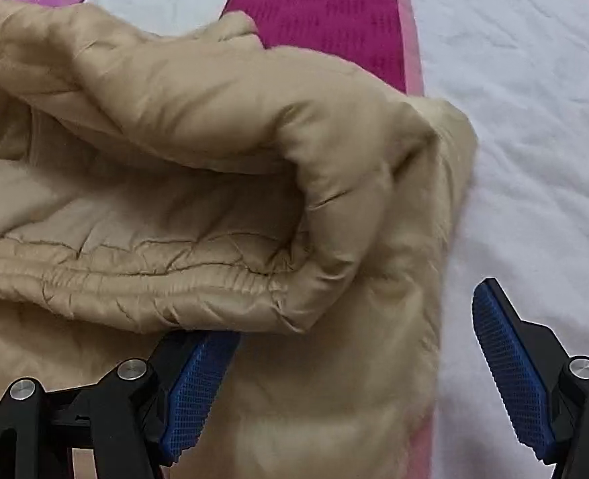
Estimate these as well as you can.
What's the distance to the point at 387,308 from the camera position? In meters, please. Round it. About 0.15 m.
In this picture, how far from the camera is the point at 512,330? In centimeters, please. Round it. Close to 9 cm.
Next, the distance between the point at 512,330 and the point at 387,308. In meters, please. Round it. Estimated: 0.06 m.
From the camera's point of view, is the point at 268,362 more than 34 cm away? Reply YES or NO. NO.
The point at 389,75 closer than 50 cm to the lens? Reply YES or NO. YES.
